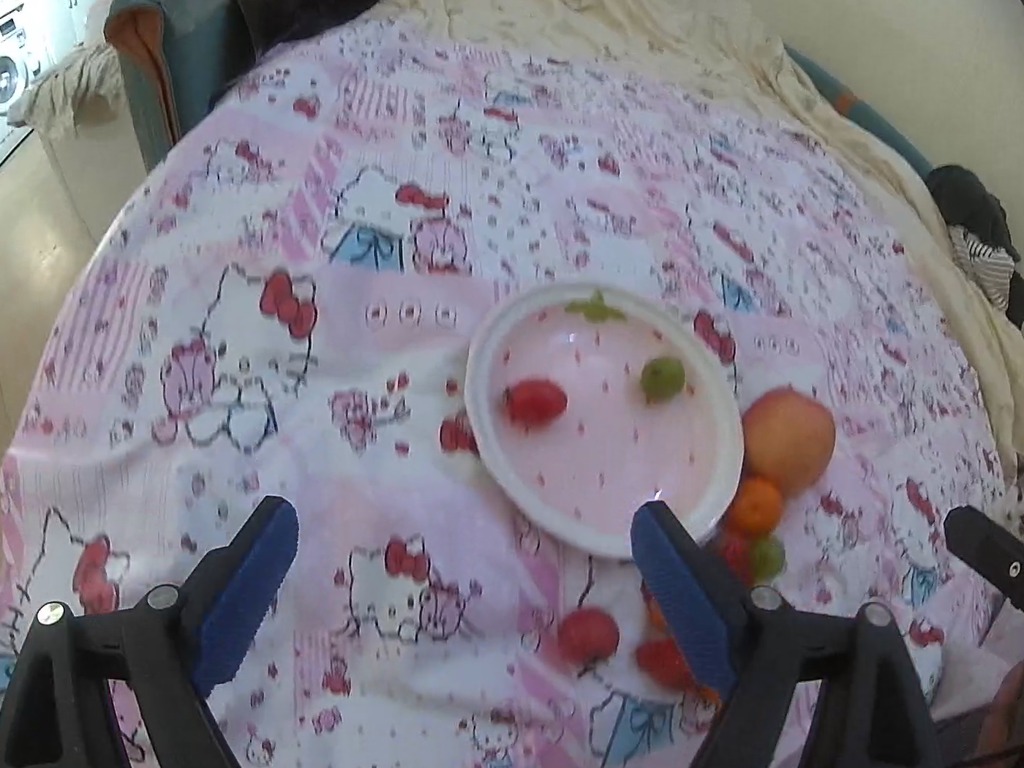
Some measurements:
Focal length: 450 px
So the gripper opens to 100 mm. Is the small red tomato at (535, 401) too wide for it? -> no
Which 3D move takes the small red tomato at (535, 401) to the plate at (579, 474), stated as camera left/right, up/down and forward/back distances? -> right: 29 mm, down: 45 mm, forward: 4 mm
